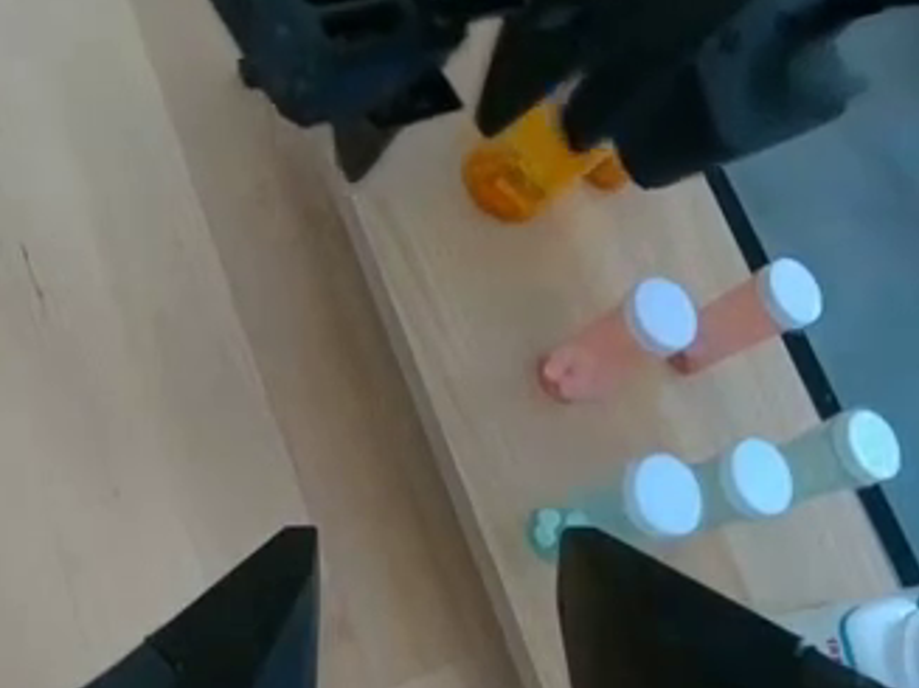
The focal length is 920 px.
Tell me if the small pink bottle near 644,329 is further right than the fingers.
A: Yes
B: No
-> A: Yes
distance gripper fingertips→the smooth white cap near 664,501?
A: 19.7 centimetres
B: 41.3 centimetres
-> A: 19.7 centimetres
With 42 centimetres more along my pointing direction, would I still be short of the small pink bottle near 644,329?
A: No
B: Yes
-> A: No
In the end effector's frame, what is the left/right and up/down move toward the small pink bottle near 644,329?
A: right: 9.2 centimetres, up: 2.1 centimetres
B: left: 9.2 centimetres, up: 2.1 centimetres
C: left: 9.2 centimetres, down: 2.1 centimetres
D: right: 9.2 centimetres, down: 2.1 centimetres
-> D: right: 9.2 centimetres, down: 2.1 centimetres
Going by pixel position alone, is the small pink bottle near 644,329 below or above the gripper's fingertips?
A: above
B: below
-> A: above
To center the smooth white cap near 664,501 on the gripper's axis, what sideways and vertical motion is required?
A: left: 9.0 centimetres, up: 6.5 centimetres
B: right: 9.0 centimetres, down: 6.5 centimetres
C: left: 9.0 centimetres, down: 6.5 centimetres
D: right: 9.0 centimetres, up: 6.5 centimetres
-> B: right: 9.0 centimetres, down: 6.5 centimetres
